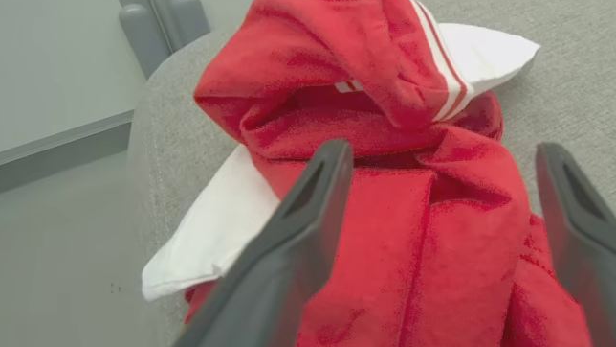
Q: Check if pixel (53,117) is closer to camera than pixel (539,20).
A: No
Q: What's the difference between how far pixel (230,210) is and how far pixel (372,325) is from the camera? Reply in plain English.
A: Behind pixel (372,325), at a greater camera distance, sits pixel (230,210), by 7.5 cm.
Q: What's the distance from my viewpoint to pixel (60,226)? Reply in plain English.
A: In this image, the depth of pixel (60,226) is roughly 75.5 cm.
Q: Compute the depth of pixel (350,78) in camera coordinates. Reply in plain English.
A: In camera coordinates, pixel (350,78) has a depth of 16.6 cm.
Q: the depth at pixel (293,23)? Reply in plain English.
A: From the lens, pixel (293,23) is about 17.4 cm away.
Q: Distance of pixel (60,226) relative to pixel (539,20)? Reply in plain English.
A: The vector from pixel (539,20) to pixel (60,226) has a length of 69.6 cm.
